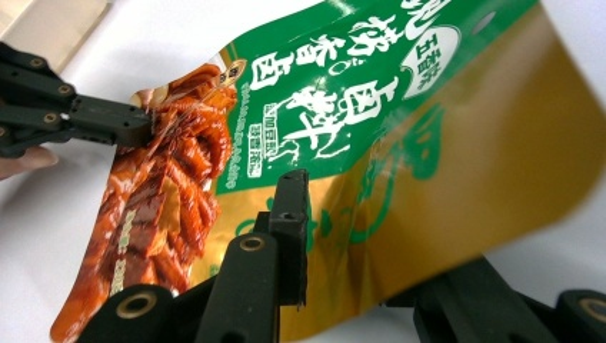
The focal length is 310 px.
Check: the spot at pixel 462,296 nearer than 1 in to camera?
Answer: No.
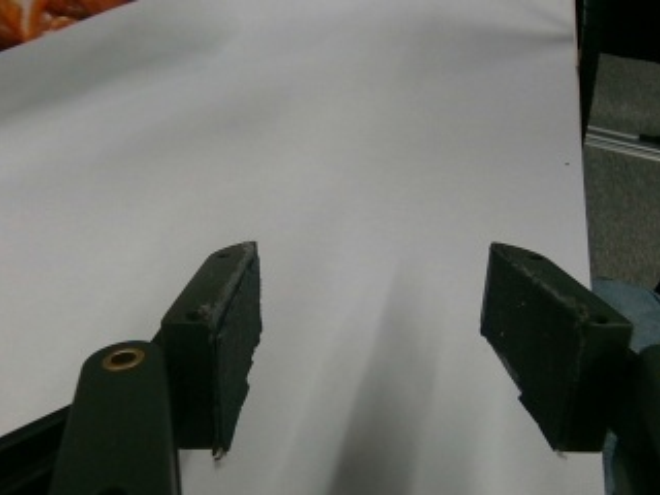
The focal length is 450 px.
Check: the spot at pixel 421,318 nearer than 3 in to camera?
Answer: No.
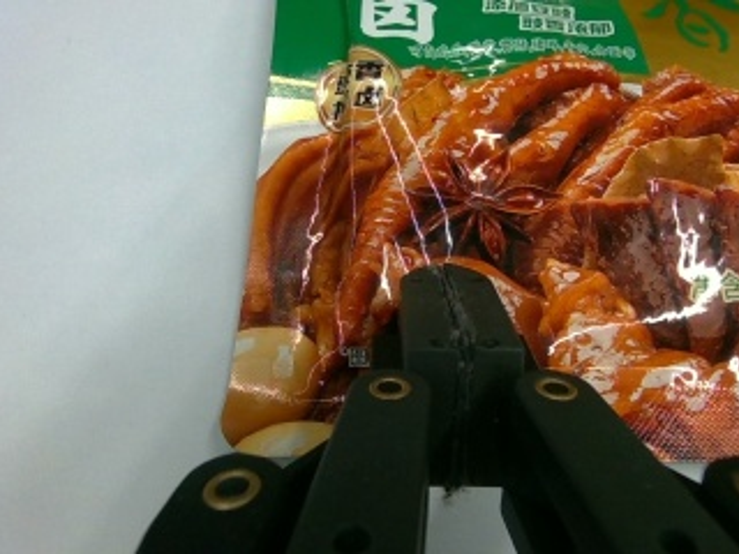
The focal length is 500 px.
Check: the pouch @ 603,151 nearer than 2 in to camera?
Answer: No.
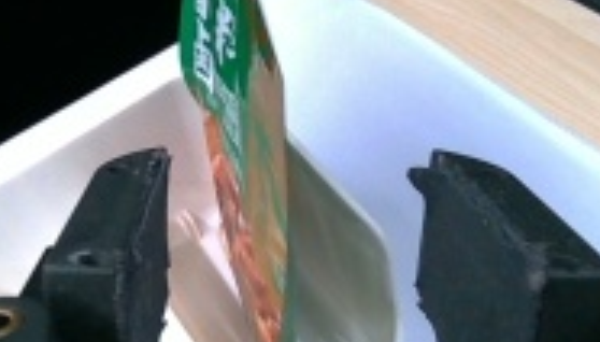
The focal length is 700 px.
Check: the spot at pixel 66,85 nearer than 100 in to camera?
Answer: Yes.
